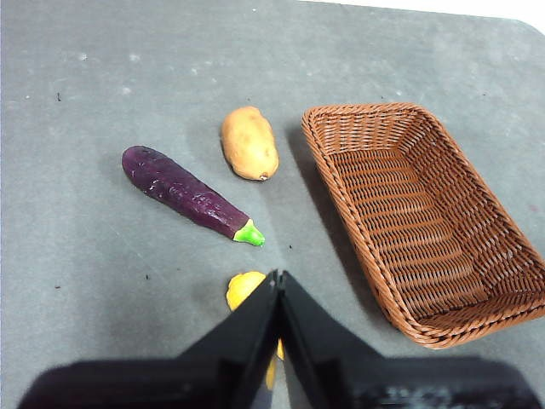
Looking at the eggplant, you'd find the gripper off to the right in this shot.
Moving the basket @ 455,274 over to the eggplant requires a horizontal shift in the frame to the left.
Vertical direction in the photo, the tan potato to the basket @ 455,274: down.
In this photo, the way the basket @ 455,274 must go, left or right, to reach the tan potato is left.
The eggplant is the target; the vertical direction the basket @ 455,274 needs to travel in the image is up.
